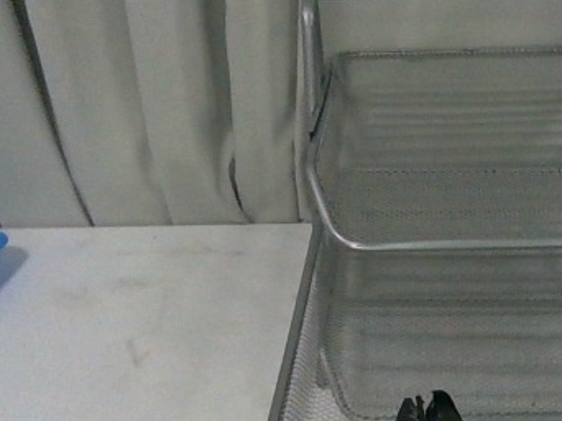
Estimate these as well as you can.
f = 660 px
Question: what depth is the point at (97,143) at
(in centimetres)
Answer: approximately 67.3 cm

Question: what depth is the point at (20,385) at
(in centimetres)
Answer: approximately 51.6 cm

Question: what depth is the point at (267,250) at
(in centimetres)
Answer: approximately 66.3 cm

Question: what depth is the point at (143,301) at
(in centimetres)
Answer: approximately 60.2 cm

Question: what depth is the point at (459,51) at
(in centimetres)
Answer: approximately 59.4 cm

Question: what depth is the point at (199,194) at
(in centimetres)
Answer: approximately 69.0 cm

